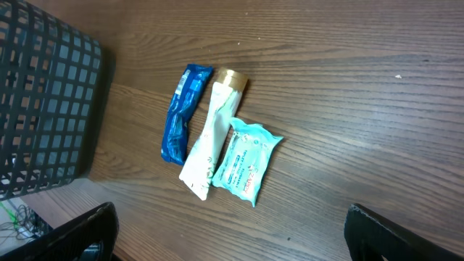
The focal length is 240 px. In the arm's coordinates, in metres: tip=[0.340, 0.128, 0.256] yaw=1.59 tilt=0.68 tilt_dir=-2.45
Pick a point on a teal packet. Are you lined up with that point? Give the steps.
Teal packet: at (241, 171)
Going straight down, the gripper lands at: (316, 169)
Gap right in the picture ≈ -0.103 m
Gap up in the picture ≈ -0.004 m
Picture right, in the arm's axes = (cos(yaw), sin(yaw)) = (cos(1.59), sin(1.59)) = (-0.019, 1.000)
Picture up, in the arm's axes = (-sin(yaw), cos(yaw)) = (-1.000, -0.019)
Move = gap right × picture right + gap up × picture up = -0.103 × (-0.019, 1.000) + (-0.004) × (-1.000, -0.019) = (0.006, -0.103) m
New position = tip + move = (0.340, 0.128) + (0.006, -0.103) = (0.346, 0.025) m
Length of the move = √(0.006² + (-0.103)²) = 0.103 m
Lined up (within 0.02 m)? 0.103 ≥ 0.02, so no
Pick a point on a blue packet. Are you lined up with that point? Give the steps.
Blue packet: at (197, 72)
Going straight down, the gripper lands at: (316, 169)
Gap right in the picture ≈ -0.192 m
Gap up in the picture ≈ 0.164 m
Picture right, in the arm's axes = (cos(yaw), sin(yaw)) = (cos(1.59), sin(1.59)) = (-0.019, 1.000)
Picture up, in the arm's axes = (-sin(yaw), cos(yaw)) = (-1.000, -0.019)
Move = gap right × picture right + gap up × picture up = -0.192 × (-0.019, 1.000) + 0.164 × (-1.000, -0.019) = (-0.160, -0.195) m
New position = tip + move = (0.340, 0.128) + (-0.160, -0.195) = (0.180, -0.067) m
Length of the move = √((-0.160)² + (-0.195)²) = 0.252 m
Lined up (within 0.02 m)? 0.252 ≥ 0.02, so no
